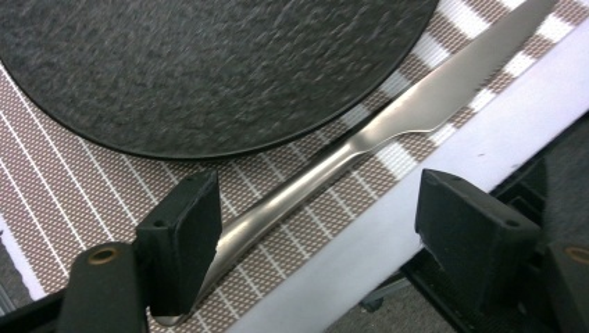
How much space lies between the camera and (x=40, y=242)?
0.457 ft

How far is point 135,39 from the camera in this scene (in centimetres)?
13.6

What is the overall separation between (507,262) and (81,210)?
0.537 feet

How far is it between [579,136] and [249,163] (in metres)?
0.194

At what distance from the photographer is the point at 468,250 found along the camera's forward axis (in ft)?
0.237

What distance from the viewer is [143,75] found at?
131 millimetres

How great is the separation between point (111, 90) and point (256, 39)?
0.066 m

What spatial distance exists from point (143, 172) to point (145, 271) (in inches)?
3.36

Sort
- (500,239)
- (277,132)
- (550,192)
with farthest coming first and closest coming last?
(550,192) > (277,132) > (500,239)

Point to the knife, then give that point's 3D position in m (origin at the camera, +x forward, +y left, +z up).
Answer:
(361, 143), at (0.132, -0.030, 0.010)

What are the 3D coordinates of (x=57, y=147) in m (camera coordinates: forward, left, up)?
(0.145, 0.115, 0.009)

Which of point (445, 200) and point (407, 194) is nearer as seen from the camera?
point (445, 200)

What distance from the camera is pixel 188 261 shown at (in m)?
0.072

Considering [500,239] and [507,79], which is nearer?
[500,239]

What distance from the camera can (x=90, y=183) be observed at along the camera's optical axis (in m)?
0.141

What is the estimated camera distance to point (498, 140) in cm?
12.9

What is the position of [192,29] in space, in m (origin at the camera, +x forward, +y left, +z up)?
(0.137, 0.047, 0.063)

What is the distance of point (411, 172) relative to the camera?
0.424 feet
